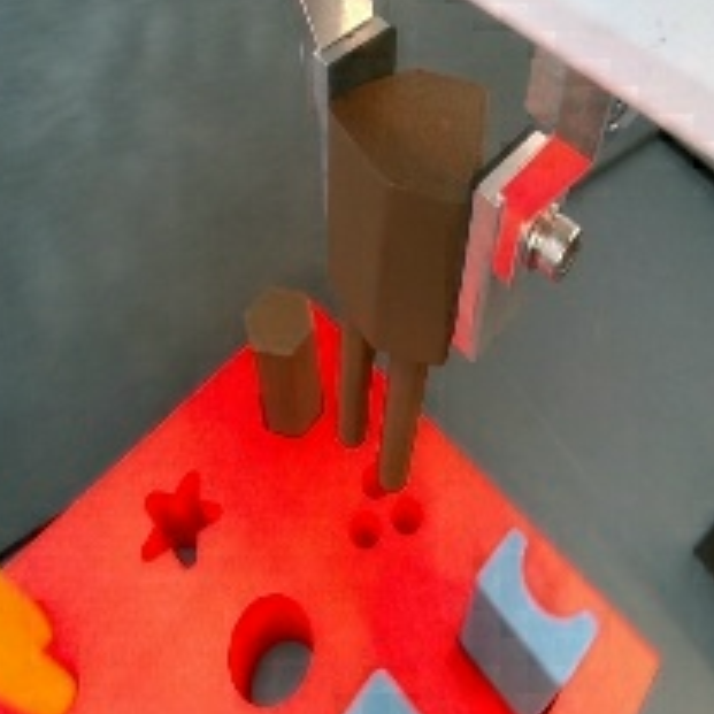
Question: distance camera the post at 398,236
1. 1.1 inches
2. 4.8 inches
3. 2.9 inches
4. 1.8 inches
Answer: 2. 4.8 inches

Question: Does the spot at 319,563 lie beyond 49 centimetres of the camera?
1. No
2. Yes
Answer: 1. No

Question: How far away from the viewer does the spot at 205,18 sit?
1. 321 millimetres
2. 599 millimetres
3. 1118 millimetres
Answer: 1. 321 millimetres

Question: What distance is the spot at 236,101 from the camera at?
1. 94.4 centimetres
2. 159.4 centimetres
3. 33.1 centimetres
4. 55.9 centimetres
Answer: 3. 33.1 centimetres

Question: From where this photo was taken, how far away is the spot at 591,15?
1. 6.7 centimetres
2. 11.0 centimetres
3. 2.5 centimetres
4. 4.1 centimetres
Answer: 1. 6.7 centimetres

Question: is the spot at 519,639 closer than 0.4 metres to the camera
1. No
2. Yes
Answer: 2. Yes

